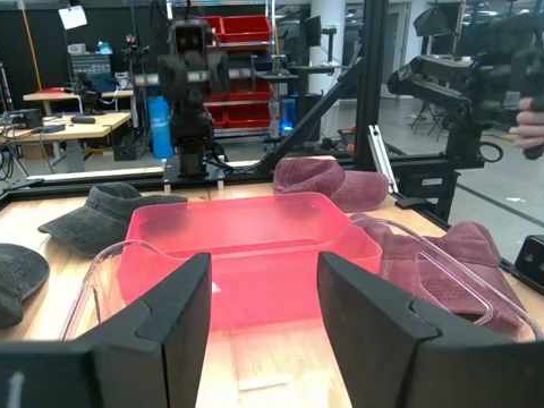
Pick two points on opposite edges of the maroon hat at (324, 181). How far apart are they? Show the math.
Physical span ≈ 19.6 cm
Opposite edges: (275, 168), (385, 198)
Apparent span = √((385 - 275)² + (198 - 168)²) = 114 px
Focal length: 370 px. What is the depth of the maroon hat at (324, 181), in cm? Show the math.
Depth = focal length · physical span / apparent span = 370 · 19.6 / 114 = 63.6 cm
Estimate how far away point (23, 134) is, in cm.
187.8
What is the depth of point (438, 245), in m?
0.424
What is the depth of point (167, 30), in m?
0.592
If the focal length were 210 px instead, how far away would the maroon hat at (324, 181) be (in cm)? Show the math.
Depth = focal length · physical span / apparent span = 210 · 19.6 / 114 = 36.1 cm
